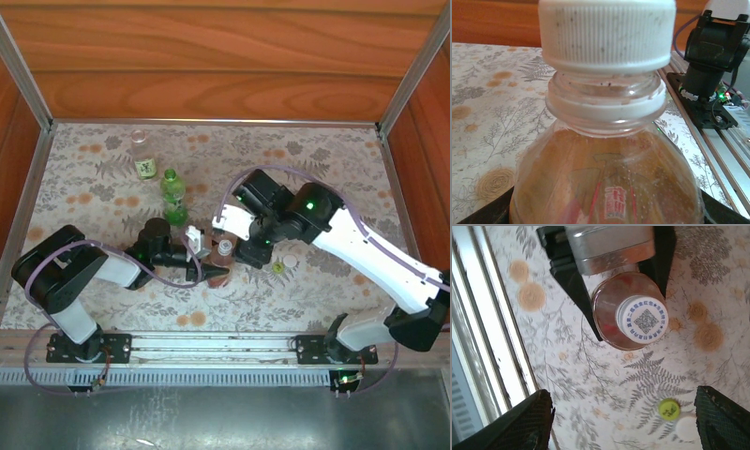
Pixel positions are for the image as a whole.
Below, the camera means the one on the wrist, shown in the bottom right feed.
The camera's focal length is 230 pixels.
end effector aim correction toward the yellow-green cap at (669, 409): right: 2.7 inches; down: 7.3 inches
left/right shift for the white cap at (686, 428): right: 3.8 inches
